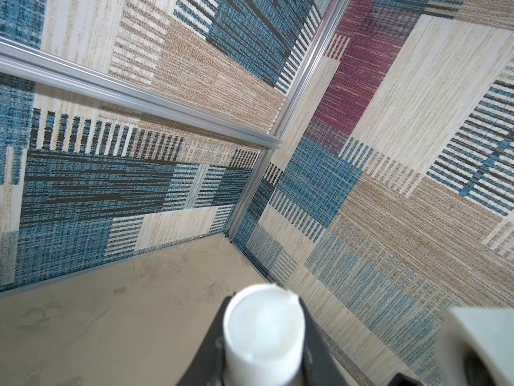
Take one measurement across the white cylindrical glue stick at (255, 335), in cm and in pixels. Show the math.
Physical span ≈ 2.3 cm
Edges: (223, 335), (304, 335)
Apparent span = 304 − 223 = 81 px
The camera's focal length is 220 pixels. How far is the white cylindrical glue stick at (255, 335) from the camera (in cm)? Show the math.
Depth = focal length × physical span ÷ apparent span = 220 × 2.3 ÷ 81 = 6.2 cm
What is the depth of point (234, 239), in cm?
87.0
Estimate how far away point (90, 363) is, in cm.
35.1
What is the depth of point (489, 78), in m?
0.450
